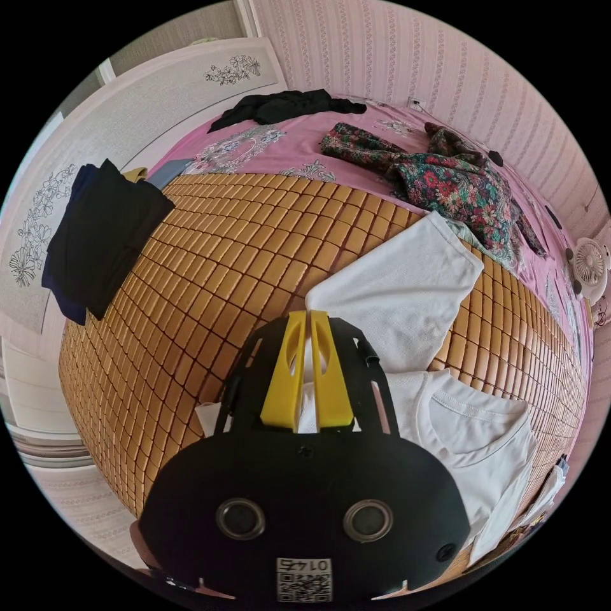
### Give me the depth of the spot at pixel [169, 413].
around 6.5 inches

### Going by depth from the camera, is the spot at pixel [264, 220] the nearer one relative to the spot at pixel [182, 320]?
no

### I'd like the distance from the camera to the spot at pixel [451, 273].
around 7.4 inches

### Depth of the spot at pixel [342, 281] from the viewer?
around 7.6 inches

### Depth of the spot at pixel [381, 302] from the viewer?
around 7.2 inches

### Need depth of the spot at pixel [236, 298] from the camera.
around 7.9 inches

